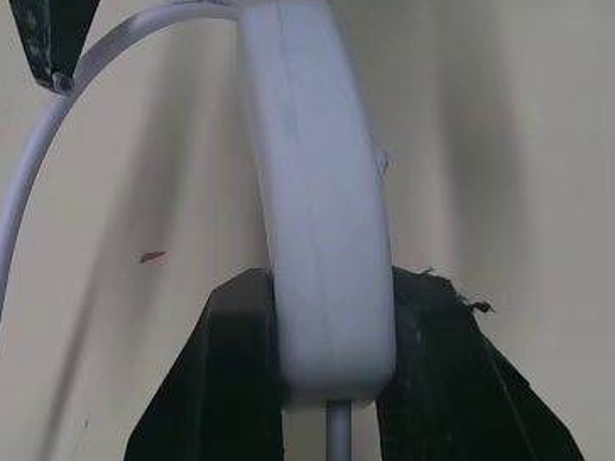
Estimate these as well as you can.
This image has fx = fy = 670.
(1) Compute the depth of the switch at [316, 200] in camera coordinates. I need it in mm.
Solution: Approx. 78 mm.
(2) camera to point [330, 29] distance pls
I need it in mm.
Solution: Approx. 89 mm.
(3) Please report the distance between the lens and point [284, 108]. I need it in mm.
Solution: Approx. 82 mm.
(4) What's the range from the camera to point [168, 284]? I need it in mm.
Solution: Approx. 173 mm.
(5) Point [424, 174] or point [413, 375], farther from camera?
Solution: Point [424, 174].
